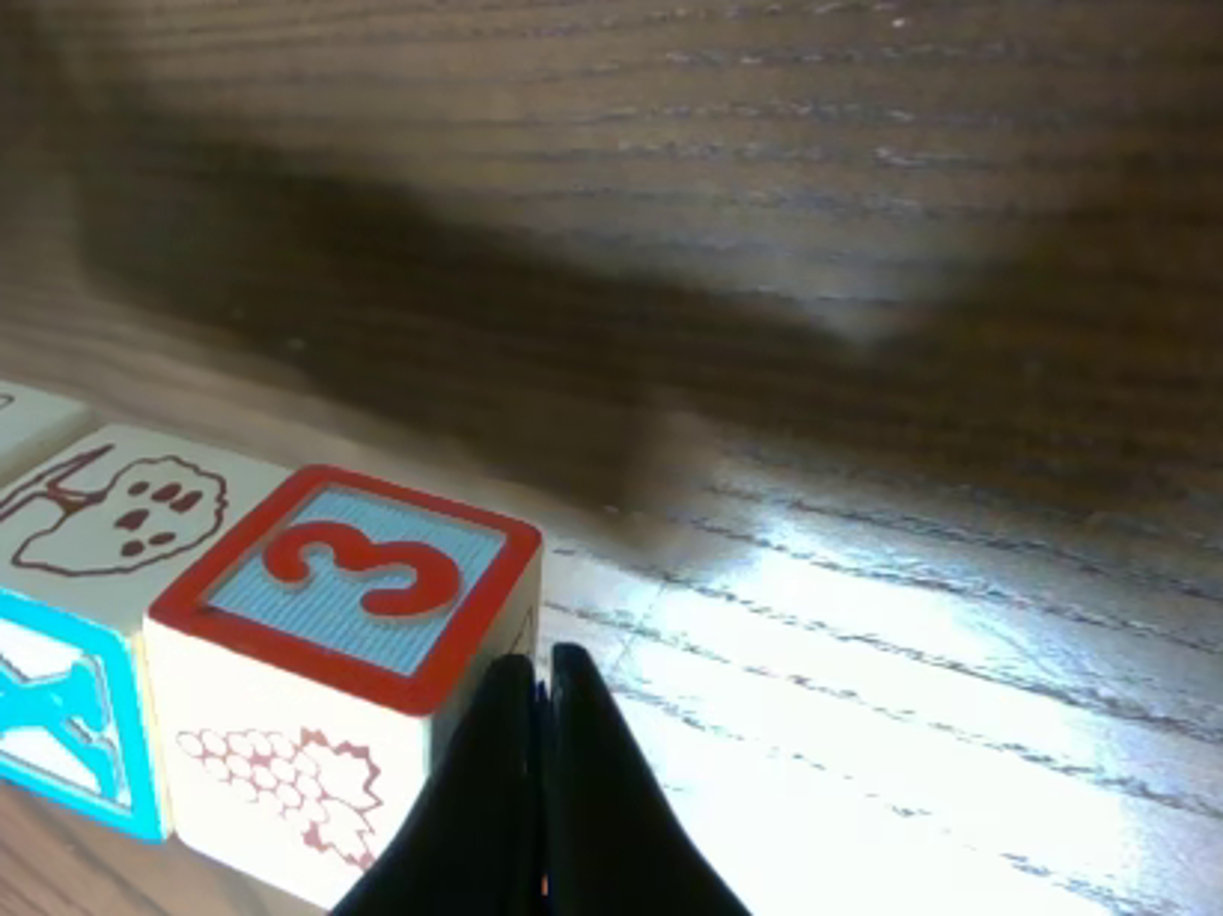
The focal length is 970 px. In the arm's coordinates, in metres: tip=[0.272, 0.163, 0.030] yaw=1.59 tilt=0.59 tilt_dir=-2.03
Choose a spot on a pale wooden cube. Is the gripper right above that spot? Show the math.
Pale wooden cube: pixel (328, 631)
Spot straight below the gripper: (672, 593)
Offset right in the image ≈ -0.013 m
Offset up in the image ≈ 0.011 m, after correcting for the viewing angle (in raw pixels, the point is below the landing spot)
Image right, in the arm's axes = (cos(yaw), sin(yaw)) = (cos(1.59), sin(1.59)) = (-0.019, 1.000)
Image up, in the arm's axes = (-sin(yaw), cos(yaw)) = (-1.000, -0.019)
Move = offset right × image right + offset up × image up = -0.013 × (-0.019, 1.000) + 0.011 × (-1.000, -0.019) = (-0.011, -0.013) m
New position = tip + move = (0.272, 0.163) + (-0.011, -0.013) = (0.261, 0.150) m
Length of the move = √((-0.011)² + (-0.013)²) = 0.017 m
Lined up (within 0.02 m)? 0.017 < 0.02, so yes
